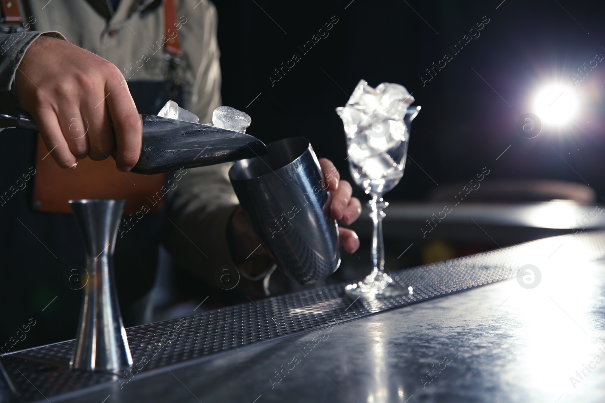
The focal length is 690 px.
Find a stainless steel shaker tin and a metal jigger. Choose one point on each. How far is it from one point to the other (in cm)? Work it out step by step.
Stainless steel shaker tin: at (290, 208), depth ≈ 67.7 cm
Metal jigger: at (99, 291), depth ≈ 53.3 cm
Gap across the image ≈ 15.7 cm
Depth gap = 67.7 - 53.3 = 14.4 cm
Total distance = √(gap across the image² + depth gap²) = √(15.7² + 14.4²) = 21.3 cm
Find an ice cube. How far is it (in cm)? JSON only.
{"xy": [177, 113], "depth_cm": 65.4}
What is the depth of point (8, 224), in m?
1.009
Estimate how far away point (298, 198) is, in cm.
67.9
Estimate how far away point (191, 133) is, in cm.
59.4
